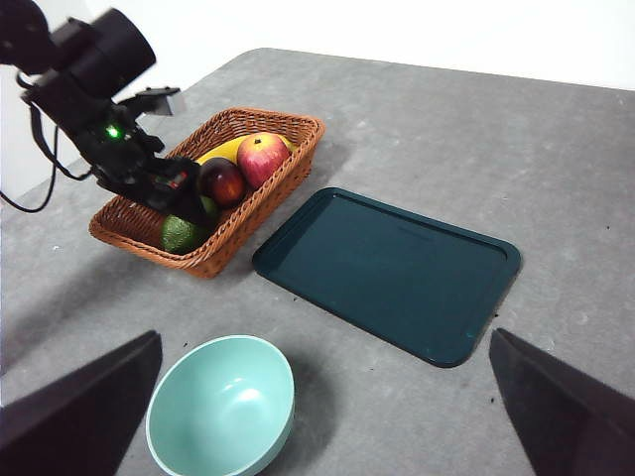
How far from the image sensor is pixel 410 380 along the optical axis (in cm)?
39.7

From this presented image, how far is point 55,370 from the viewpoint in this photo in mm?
472

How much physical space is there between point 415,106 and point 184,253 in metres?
0.429

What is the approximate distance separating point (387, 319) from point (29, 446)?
0.384 m

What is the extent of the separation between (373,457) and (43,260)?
509 millimetres

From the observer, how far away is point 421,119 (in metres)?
0.690

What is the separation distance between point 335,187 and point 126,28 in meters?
0.301

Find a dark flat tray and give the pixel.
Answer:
(387, 273)

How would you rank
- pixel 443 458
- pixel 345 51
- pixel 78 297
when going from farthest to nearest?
pixel 345 51
pixel 78 297
pixel 443 458

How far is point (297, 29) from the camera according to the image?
35.95 inches

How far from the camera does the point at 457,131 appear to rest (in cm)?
65.0

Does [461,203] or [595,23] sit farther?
[595,23]

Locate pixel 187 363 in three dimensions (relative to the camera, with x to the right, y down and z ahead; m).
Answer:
(-0.119, 0.109, 0.384)

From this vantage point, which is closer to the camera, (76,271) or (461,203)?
(461,203)

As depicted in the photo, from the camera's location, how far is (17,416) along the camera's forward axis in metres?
0.079

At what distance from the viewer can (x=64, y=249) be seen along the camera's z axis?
617 millimetres

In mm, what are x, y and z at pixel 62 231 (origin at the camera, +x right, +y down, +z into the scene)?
(-379, -7, 648)

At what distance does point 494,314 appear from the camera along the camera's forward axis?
0.429m

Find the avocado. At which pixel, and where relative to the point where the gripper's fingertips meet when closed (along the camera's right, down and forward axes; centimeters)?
[181, 233], offset (-17.2, -3.3, 40.7)
